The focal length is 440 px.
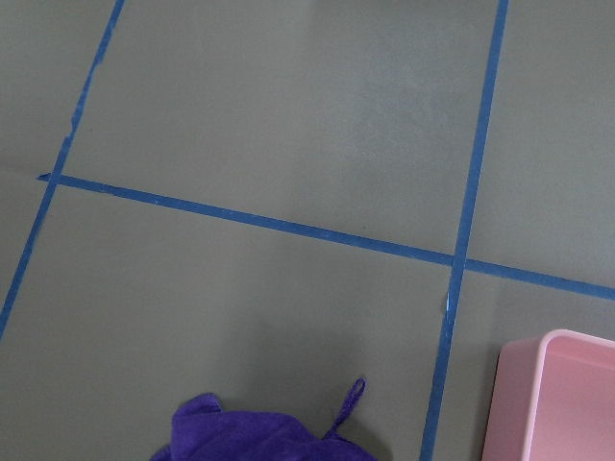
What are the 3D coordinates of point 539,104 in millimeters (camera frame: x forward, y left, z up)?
(413, -215, 116)

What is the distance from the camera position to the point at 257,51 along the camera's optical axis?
17.75 inches

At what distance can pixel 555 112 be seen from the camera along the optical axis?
1.344 feet

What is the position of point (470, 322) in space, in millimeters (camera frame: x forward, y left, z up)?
(377, -137, -79)

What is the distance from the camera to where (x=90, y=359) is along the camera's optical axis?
40.1 centimetres

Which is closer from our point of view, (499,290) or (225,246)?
(499,290)

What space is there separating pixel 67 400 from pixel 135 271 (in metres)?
0.13

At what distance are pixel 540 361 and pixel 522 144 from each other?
0.21 metres

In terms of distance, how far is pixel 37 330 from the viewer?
16.16 inches

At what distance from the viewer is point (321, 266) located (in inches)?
15.71

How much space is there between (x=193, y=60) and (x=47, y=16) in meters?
0.18

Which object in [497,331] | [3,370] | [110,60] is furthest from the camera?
[110,60]

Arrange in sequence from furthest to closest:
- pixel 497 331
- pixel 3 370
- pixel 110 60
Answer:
pixel 110 60
pixel 3 370
pixel 497 331

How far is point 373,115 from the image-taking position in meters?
0.42

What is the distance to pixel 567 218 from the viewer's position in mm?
389

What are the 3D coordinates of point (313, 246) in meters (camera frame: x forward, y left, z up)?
(0.404, -0.005, -0.016)

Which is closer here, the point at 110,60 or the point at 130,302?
the point at 130,302

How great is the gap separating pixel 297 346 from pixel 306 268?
0.224 ft

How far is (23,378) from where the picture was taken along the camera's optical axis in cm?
40.2

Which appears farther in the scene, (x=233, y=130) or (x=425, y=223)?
(x=233, y=130)

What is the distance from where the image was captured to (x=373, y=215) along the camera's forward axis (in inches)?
15.93

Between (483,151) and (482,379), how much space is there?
201 mm

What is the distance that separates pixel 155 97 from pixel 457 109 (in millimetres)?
299
